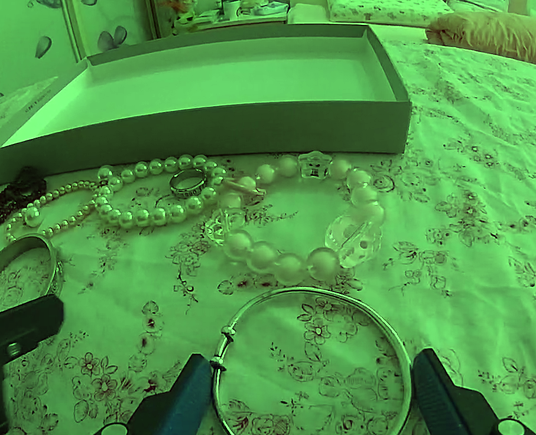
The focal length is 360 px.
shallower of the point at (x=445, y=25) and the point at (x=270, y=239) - the point at (x=270, y=239)
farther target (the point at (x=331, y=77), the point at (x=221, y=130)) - the point at (x=331, y=77)
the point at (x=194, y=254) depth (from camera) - 16 cm
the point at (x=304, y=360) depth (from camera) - 12 cm
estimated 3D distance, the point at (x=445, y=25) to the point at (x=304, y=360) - 139 cm
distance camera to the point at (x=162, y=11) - 193 cm
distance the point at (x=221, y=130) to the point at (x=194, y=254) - 8 cm
